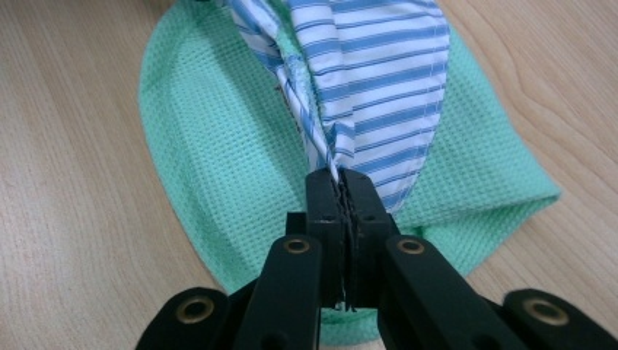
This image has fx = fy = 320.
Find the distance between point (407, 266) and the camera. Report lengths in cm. Roughly 6.3 centimetres from the viewpoint.
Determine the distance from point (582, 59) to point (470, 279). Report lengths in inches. It comes to 5.5 inches.
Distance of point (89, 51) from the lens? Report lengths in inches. Depth: 5.8 inches.
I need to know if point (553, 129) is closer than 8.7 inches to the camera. Yes.
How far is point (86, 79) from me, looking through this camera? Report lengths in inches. Looks like 5.7 inches.
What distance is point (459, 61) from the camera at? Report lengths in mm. I'd say 119 millimetres.
